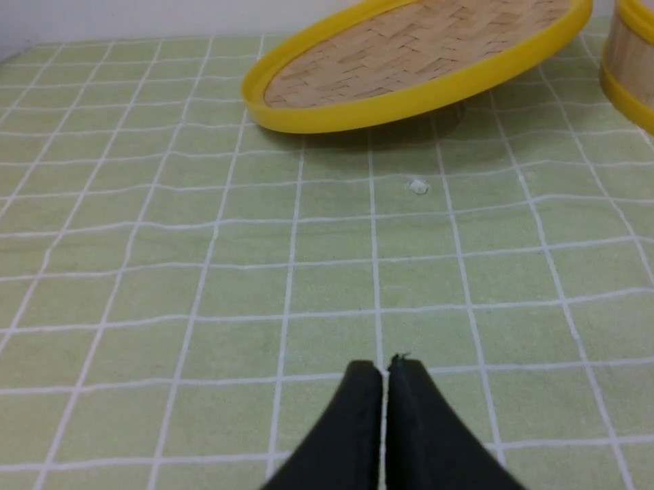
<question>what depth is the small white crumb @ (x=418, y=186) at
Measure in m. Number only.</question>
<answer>0.390</answer>
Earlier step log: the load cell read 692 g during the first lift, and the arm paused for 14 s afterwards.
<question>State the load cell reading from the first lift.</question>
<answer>692 g</answer>
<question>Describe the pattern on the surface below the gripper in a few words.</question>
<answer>White grid lines on green</answer>
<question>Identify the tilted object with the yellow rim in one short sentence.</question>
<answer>It looks like a shallow round tray or basket with a tan woven surface.</answer>
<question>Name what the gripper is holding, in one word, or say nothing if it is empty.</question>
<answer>Nothing</answer>
